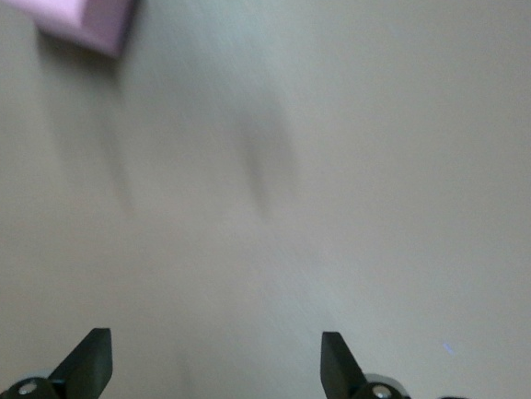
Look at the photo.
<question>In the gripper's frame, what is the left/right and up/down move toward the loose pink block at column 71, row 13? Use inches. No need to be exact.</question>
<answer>3 to the left, 7 up</answer>
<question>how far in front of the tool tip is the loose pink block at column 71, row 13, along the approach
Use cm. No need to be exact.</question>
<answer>4</answer>
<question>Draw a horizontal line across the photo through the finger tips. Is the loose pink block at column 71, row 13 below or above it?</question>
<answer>above</answer>
